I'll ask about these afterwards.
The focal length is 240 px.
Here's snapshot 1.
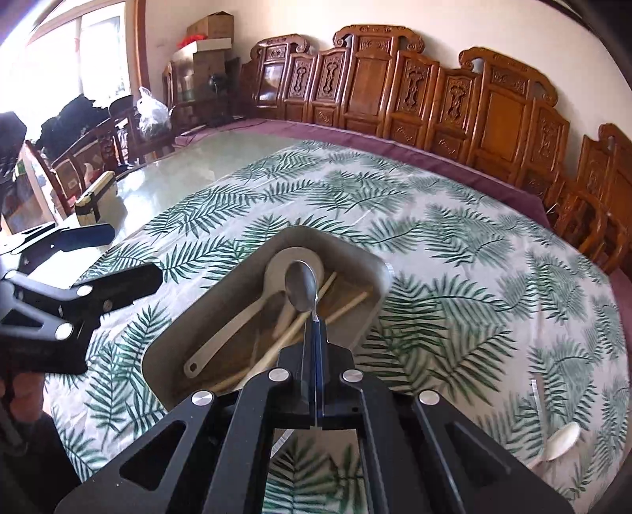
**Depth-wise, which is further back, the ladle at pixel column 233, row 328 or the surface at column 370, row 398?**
the ladle at pixel column 233, row 328

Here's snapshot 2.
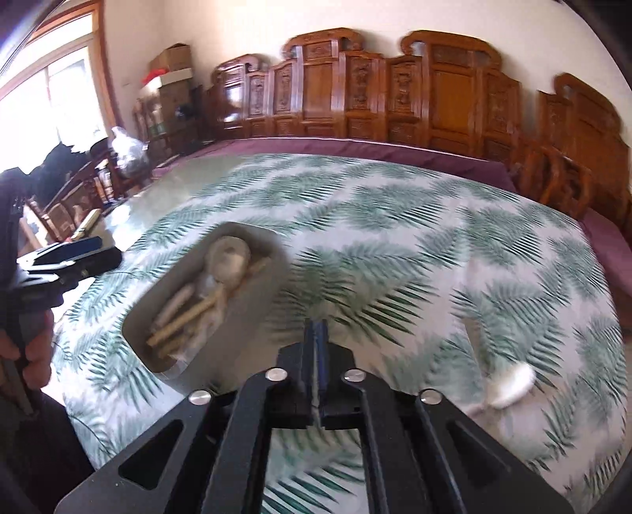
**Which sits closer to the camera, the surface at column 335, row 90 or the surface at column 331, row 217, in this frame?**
the surface at column 331, row 217

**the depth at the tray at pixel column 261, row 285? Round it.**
24 cm

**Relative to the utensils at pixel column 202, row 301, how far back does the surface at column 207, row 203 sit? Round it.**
23 cm

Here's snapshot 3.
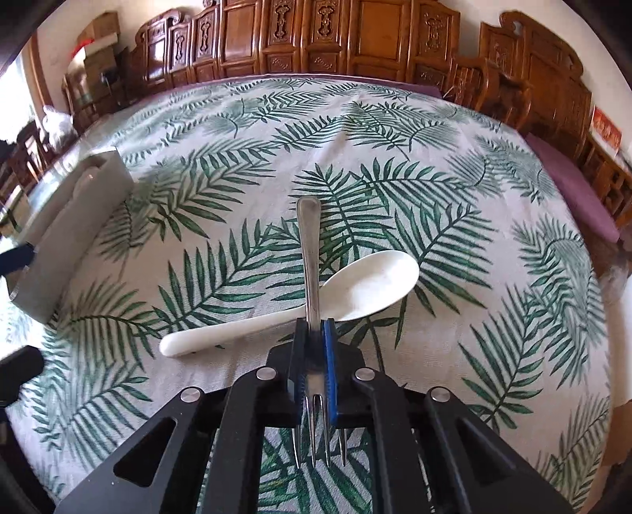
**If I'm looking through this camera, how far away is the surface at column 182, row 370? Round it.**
12 cm

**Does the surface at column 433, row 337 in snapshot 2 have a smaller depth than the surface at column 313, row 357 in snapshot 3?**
no

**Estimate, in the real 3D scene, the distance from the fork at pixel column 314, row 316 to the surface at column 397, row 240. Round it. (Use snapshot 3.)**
8 cm

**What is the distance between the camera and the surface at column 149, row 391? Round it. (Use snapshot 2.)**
20 cm

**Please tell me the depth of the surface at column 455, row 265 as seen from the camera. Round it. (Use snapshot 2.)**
28 cm

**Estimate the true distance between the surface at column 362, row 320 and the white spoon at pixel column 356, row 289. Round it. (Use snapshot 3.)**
2 cm

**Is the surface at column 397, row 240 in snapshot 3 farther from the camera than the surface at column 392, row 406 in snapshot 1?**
yes

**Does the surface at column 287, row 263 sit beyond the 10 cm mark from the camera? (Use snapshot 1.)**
yes

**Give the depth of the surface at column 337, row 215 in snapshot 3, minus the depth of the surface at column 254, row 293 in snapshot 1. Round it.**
-6 cm

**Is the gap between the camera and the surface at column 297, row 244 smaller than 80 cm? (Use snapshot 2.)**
yes

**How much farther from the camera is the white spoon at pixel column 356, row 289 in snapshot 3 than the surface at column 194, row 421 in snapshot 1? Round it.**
8 cm

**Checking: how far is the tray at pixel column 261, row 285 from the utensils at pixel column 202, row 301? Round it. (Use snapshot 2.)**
8 cm

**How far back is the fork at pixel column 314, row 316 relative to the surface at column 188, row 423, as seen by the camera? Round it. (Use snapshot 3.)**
8 cm

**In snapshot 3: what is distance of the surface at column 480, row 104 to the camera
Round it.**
38 cm

